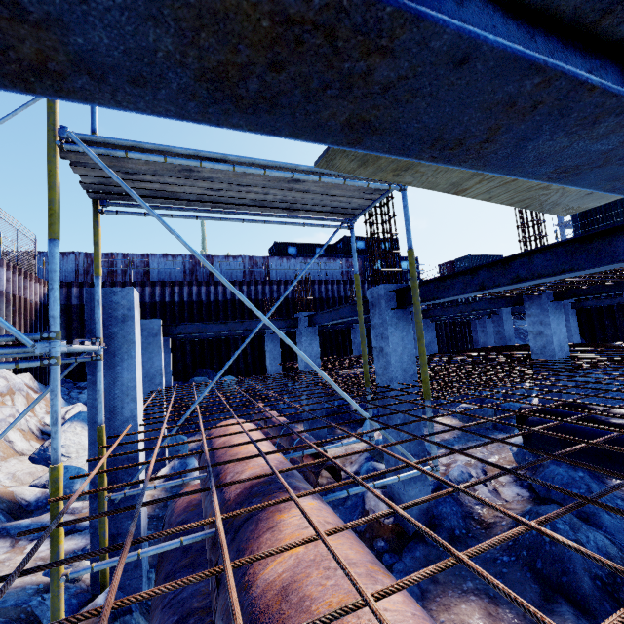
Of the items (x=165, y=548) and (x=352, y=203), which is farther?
(x=352, y=203)

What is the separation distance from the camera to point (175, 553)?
4078 mm

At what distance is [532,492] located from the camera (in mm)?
6168

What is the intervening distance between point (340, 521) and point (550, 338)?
317 inches

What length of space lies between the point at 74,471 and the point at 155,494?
1.97m

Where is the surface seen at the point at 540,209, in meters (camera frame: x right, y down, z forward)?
(1.77, -0.79, 2.41)

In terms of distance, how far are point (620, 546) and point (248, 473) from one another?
5.63 m

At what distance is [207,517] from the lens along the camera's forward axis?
3.50 meters

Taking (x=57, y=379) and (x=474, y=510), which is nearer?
(x=57, y=379)

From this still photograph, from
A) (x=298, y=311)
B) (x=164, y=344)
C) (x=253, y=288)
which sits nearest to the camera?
(x=298, y=311)

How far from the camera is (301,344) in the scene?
10.9 metres

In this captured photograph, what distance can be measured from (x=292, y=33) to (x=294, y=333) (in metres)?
20.7

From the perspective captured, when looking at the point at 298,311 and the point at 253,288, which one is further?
the point at 253,288

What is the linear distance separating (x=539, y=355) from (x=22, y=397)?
1637cm

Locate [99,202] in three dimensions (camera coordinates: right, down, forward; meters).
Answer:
(-2.92, -1.51, 4.30)

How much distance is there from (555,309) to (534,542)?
5.79 metres

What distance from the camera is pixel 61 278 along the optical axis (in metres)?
18.5

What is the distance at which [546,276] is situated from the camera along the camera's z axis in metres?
3.56

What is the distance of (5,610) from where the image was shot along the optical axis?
3400 millimetres

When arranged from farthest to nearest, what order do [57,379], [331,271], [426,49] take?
[331,271] > [57,379] > [426,49]

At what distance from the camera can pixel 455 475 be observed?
6.82 metres

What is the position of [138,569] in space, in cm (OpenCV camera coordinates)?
(-236, 352, 426)

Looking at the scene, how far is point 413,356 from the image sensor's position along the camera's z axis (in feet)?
20.8
